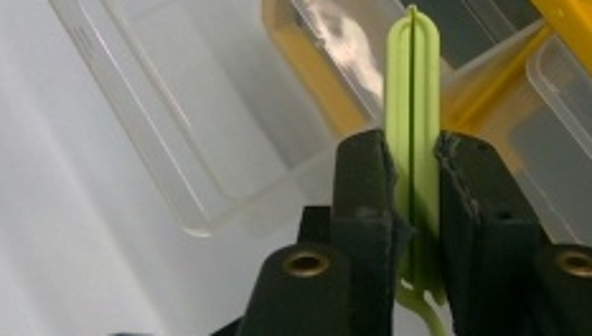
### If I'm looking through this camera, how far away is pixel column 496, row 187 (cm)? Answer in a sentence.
I'd estimate 8.1 centimeters.

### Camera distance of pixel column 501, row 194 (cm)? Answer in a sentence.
The depth is 7.9 centimeters.

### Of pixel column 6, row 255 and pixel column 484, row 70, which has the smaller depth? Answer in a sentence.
The nearer one is pixel column 484, row 70.

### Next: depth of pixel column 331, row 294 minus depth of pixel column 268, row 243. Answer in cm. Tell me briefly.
Close to -25.8 centimeters.

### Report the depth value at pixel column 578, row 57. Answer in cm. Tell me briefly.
About 14.0 centimeters.

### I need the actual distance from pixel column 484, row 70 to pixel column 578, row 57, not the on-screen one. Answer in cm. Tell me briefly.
Somewhere around 2.7 centimeters.

